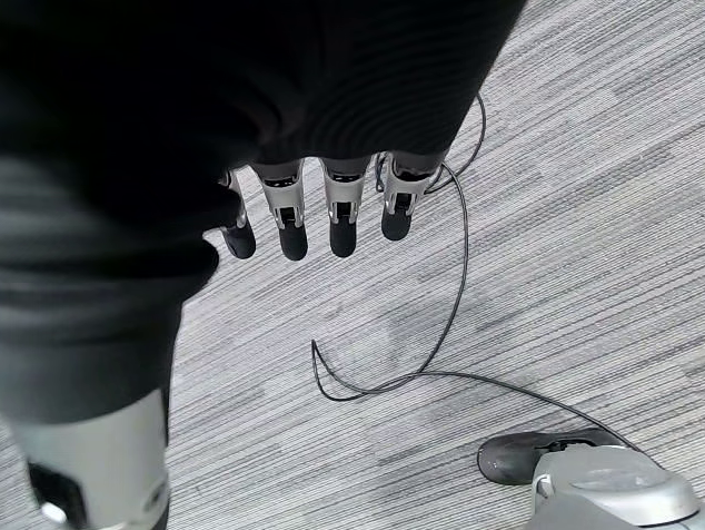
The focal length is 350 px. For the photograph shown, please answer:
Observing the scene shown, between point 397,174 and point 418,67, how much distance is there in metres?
0.080

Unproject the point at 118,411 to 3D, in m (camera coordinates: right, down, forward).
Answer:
(-0.073, 0.045, 0.104)

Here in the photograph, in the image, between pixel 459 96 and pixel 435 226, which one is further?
pixel 435 226

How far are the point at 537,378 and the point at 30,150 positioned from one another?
64.9 centimetres

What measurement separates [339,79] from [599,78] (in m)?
0.703

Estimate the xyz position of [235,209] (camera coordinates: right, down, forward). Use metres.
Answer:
(-0.036, -0.017, 0.107)

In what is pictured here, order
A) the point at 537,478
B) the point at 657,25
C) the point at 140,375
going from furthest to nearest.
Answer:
the point at 657,25 > the point at 537,478 > the point at 140,375

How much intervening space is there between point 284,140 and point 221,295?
808mm

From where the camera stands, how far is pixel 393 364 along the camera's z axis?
2.159 ft

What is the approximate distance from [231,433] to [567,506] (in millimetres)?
702

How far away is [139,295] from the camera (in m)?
0.091

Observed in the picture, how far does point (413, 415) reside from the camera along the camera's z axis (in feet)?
2.070

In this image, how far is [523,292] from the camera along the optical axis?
0.597 meters

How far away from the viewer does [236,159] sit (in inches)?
3.92

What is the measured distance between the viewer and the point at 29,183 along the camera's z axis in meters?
0.072

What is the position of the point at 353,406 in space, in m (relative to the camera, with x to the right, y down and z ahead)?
(0.001, 0.279, 0.677)

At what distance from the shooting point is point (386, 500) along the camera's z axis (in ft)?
2.055

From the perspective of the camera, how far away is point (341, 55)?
9.6 centimetres

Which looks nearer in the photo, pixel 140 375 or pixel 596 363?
pixel 140 375

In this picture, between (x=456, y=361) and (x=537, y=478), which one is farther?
(x=456, y=361)

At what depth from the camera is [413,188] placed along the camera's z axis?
19.1 centimetres

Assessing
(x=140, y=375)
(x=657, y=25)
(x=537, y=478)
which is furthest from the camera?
(x=657, y=25)
